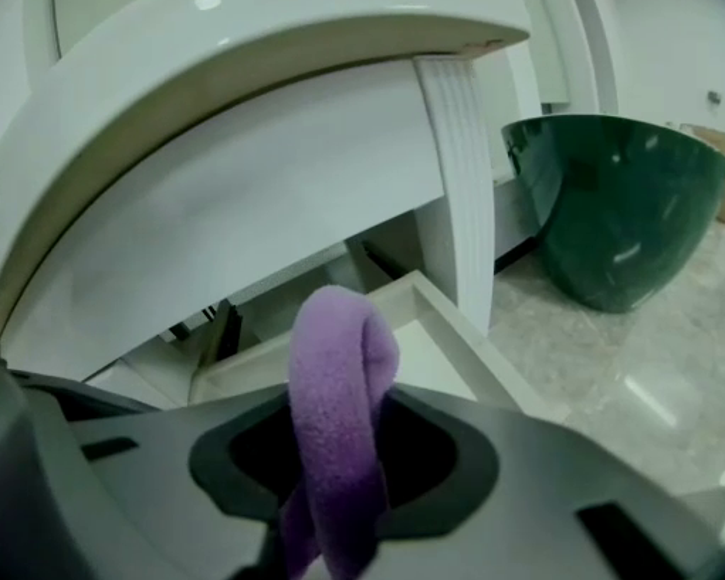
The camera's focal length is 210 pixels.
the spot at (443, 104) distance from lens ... 9.9 cm
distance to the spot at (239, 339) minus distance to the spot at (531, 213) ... -30.6 cm
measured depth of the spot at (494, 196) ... 70.6 cm
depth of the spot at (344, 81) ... 8.0 cm
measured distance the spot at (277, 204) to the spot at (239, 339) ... 29.0 cm
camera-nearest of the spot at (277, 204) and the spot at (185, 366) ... the spot at (277, 204)
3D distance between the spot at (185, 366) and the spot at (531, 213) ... 96.0 cm
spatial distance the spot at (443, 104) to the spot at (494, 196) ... 79.5 cm
